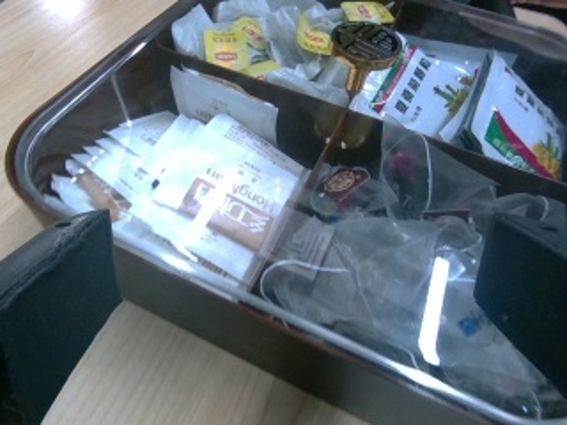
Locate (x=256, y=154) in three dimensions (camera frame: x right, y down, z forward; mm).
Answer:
(-15, -31, 206)

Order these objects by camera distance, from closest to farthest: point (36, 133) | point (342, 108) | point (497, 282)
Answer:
1. point (497, 282)
2. point (36, 133)
3. point (342, 108)

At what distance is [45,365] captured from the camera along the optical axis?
0.063 meters

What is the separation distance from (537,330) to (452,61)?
247 mm

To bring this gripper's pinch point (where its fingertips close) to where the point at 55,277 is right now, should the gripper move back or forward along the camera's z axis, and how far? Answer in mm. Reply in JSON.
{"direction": "back", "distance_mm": 48}

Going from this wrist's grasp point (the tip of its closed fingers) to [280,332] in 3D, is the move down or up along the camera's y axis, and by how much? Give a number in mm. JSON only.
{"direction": "down", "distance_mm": 32}

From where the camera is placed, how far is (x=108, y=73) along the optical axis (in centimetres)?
20.2

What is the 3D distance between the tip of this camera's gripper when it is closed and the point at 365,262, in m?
0.057

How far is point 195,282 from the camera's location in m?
0.131

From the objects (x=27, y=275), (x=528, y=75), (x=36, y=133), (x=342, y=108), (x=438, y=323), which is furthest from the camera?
(x=528, y=75)

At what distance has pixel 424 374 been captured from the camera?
0.122 meters

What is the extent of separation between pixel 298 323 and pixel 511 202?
0.129 metres

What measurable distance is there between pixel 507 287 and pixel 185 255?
126 millimetres

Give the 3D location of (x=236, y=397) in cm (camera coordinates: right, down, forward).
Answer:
(-2.1, 8.2, 16.8)

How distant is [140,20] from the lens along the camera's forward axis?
1.107ft

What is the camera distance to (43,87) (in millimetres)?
276

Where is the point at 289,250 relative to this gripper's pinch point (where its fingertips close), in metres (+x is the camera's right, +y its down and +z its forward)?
(0.000, 0.008, 0.044)

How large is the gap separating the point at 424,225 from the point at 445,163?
0.144 feet

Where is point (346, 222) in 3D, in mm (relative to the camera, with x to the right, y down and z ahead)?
(28, 4, 175)

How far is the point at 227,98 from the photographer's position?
20.9 cm

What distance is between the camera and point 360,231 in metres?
0.170

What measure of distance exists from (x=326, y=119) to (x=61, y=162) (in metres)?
0.141

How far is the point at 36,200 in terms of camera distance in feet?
0.471

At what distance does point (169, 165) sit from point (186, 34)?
88 millimetres

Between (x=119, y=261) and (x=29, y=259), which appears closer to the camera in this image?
(x=29, y=259)

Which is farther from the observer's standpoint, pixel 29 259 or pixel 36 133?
pixel 36 133

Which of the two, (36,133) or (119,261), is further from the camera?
(36,133)
